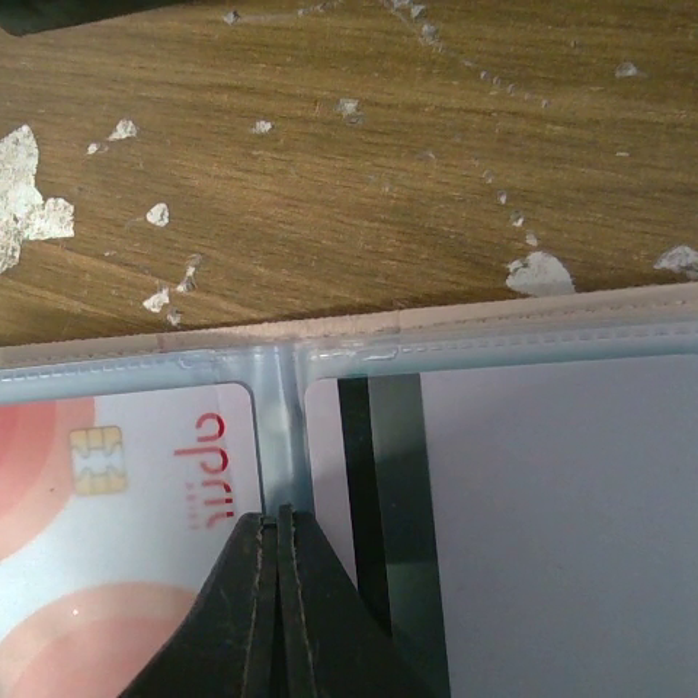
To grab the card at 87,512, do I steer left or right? Left!
